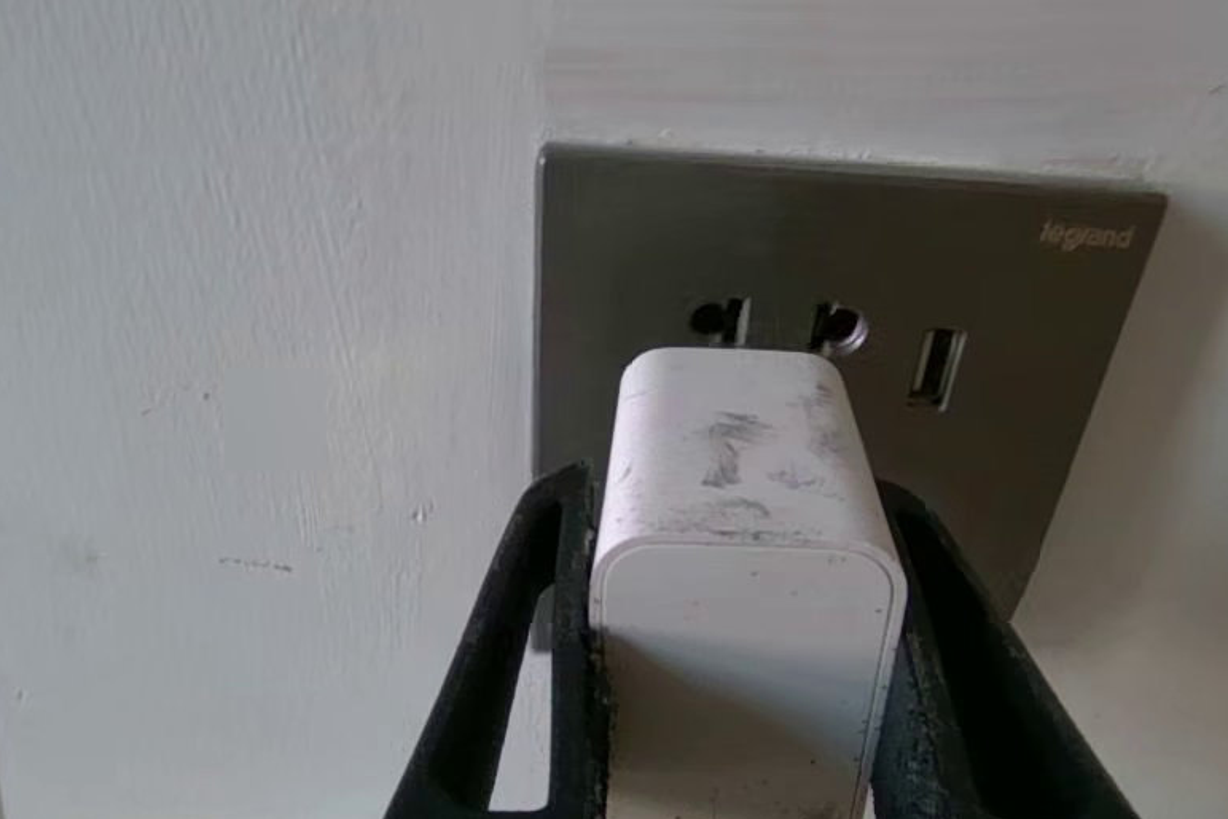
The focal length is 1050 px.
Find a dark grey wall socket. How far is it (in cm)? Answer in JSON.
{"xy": [1015, 375], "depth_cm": 15.9}
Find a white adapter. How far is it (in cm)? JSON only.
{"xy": [747, 631], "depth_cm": 9.9}
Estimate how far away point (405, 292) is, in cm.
16.1
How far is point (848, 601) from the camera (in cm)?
9.7
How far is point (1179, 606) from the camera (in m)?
0.20
